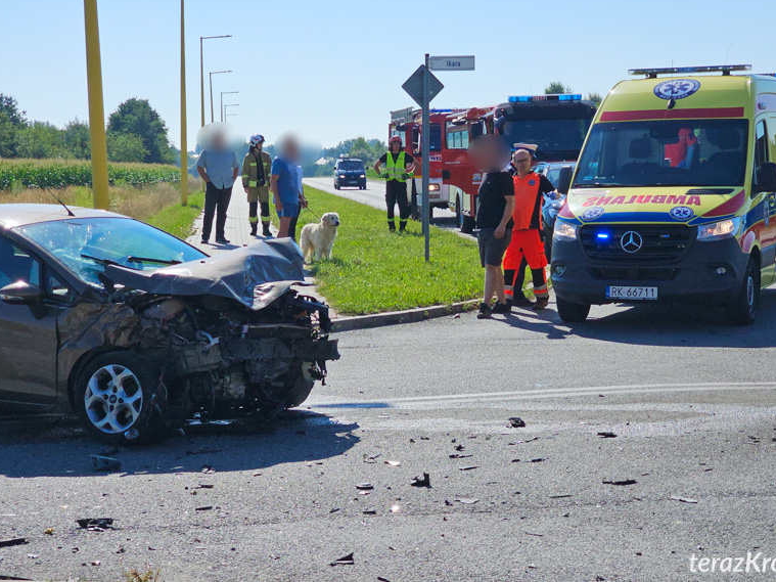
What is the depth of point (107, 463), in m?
5.617
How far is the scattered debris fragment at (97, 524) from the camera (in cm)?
457.0
